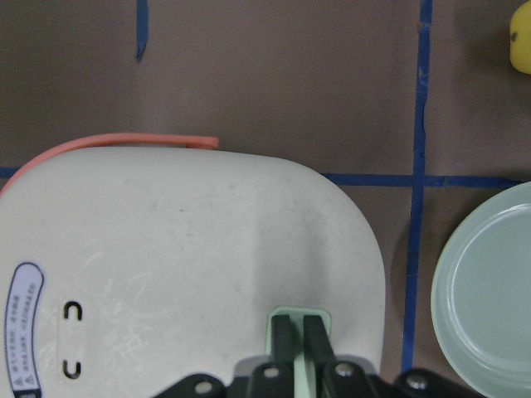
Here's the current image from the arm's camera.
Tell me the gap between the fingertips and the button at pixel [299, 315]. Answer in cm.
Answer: 1.1 cm
